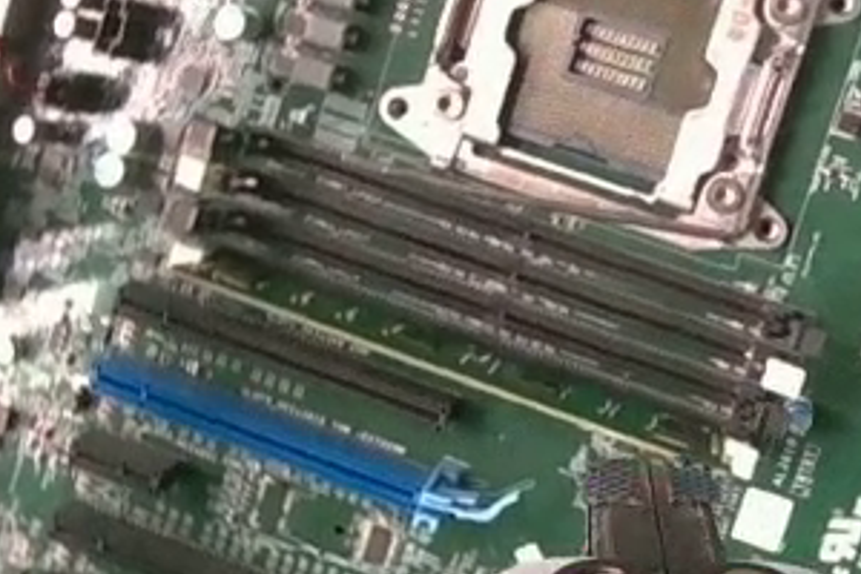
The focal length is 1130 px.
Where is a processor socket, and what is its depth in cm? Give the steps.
Position in the image: (624, 33)
Opposite edges: (446, 6), (784, 108)
Apparent size = √((784 - 446)² + (108 - 6)²) = 353 px
Actual size ≈ 8.4 cm
Depth = focal length · actual size / apparent size = 1130 · 8.4 / 353 = 26.9 cm
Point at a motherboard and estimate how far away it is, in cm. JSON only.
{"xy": [520, 84], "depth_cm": 27.3}
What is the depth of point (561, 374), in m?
0.28
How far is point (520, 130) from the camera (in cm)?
27.4
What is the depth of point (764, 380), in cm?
25.3
